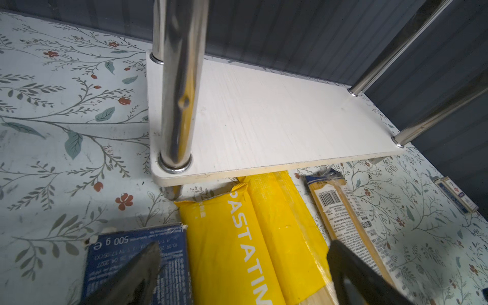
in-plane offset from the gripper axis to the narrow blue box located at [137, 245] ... Left: 9 cm, then down: 4 cm
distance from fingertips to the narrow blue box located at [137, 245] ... 10 cm
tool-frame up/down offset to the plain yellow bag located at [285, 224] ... Down: 8 cm
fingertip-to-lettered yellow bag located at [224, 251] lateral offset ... Left: 2 cm
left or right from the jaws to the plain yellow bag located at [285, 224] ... Right
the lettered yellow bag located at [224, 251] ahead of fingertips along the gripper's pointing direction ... 5 cm
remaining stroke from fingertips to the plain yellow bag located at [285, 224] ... 8 cm
